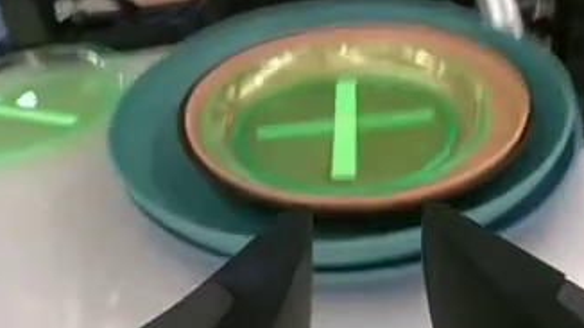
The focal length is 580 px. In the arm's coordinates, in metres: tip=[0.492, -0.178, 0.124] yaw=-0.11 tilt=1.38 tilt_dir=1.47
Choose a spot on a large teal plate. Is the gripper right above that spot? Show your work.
Large teal plate: at (149, 147)
Going straight down, the gripper lands: below the picture
Offset right in the picture: about -0.106 m
Offset up in the picture: about 0.179 m
Picture right, in the arm's axes = (cos(yaw), sin(yaw)) = (cos(-0.11), sin(-0.11)) = (0.994, -0.110)
Picture up, in the arm's axes = (-sin(yaw), cos(yaw)) = (0.110, 0.994)
Move = offset right * picture right + offset up * picture up = -0.106 * (0.994, -0.110) + 0.179 * (0.110, 0.994) = (-0.086, 0.190) m
New position = tip + move = (0.492, -0.178) + (-0.086, 0.190) = (0.406, 0.012) m
Length of the move = sqrt((-0.086)^2 + 0.190^2) = 0.209 m
Lined up (within 0.02 m)? 0.209 >= 0.02, so no
